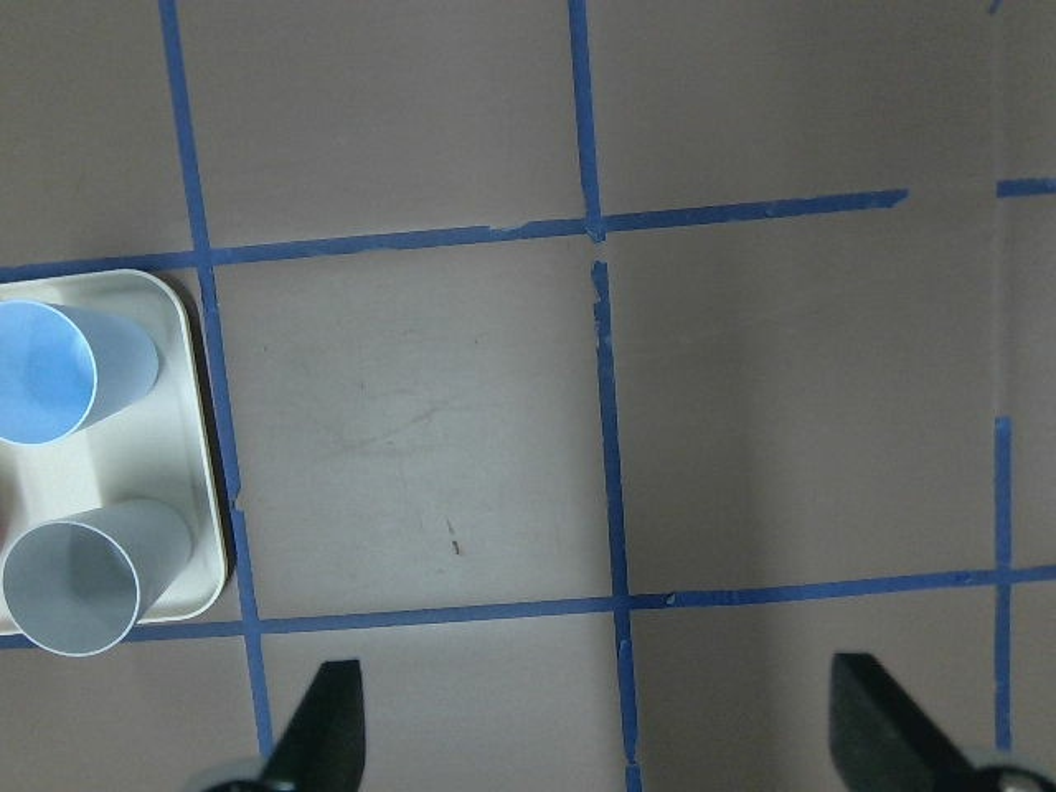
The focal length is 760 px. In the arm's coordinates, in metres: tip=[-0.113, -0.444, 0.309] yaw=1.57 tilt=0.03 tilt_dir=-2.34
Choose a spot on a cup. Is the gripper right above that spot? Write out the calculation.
Cup: pixel (86, 573)
Going straight down, the gripper lands at: (566, 442)
Error right in the picture ≈ -0.294 m
Error up in the picture ≈ -0.072 m
Picture right, in the arm's axes = (cos(yaw), sin(yaw)) = (cos(1.57), sin(1.57)) = (0.001, 1.000)
Picture up, in the arm's axes = (-sin(yaw), cos(yaw)) = (-1.000, 0.001)
Move = error right · picture right + error up · picture up = -0.294 · (0.001, 1.000) + (-0.072) · (-1.000, 0.001) = (0.072, -0.294) m
New position = tip + move = (-0.113, -0.444) + (0.072, -0.294) = (-0.041, -0.738) m
Length of the move = √(0.072² + (-0.294)²) = 0.303 m
Lined up (within 0.02 m)? 0.303 ≥ 0.02, so no
